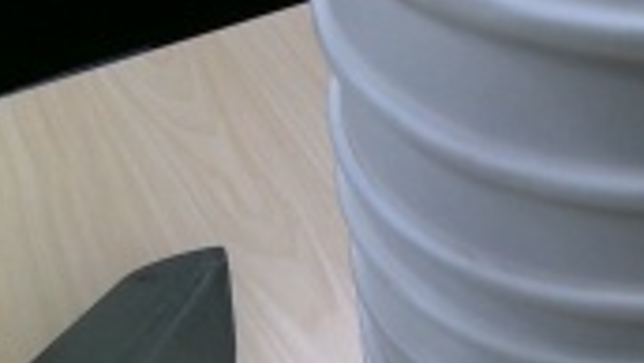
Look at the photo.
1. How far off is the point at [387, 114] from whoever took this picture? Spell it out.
ninety-eight millimetres
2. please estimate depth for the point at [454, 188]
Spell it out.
ninety-seven millimetres
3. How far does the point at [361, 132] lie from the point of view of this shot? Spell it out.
one hundred ten millimetres
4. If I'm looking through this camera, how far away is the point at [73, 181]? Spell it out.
five hundred twenty-one millimetres
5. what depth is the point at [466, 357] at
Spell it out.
one hundred fifteen millimetres
